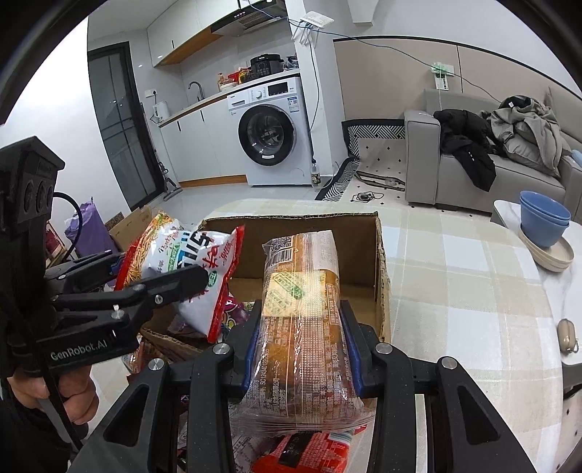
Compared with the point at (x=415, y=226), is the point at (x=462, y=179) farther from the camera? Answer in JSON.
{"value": true}
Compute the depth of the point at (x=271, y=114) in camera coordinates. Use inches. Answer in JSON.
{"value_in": 59}
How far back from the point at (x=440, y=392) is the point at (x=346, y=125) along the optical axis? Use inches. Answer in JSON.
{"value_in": 69}
